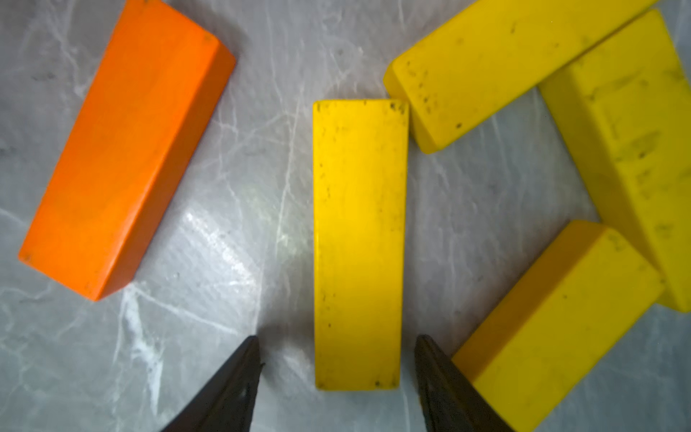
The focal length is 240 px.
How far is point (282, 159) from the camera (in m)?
0.090
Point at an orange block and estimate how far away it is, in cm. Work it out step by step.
Pixel: (166, 65)
Endpoints: (64, 284), (187, 18)
Size in the image = √((187 − 64)² + (284 − 18)²) = 293 px
True size ≈ 8.9 cm
Distance = focal length × true size ÷ size in the image = 240 × 8.9 ÷ 293 = 7.3 cm
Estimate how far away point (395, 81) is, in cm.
7.6
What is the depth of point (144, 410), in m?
0.100
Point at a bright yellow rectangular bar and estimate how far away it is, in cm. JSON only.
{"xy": [617, 98], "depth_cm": 7.5}
